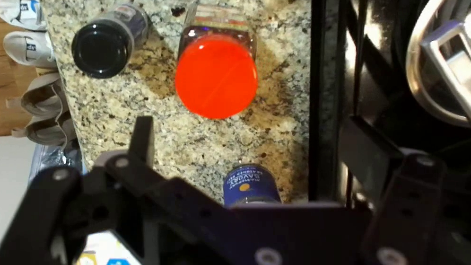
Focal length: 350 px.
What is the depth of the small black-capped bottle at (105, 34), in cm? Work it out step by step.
Actual span ≈ 3.9 cm
Endpoints: (92, 20), (129, 58)
Apparent span = √((129 - 92)² + (58 - 20)²) = 53 px
Distance = focal length × actual span / apparent span = 350 × 3.9 / 53 = 25.8 cm
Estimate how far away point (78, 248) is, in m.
0.11
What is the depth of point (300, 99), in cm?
39.0
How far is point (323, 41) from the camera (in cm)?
34.4
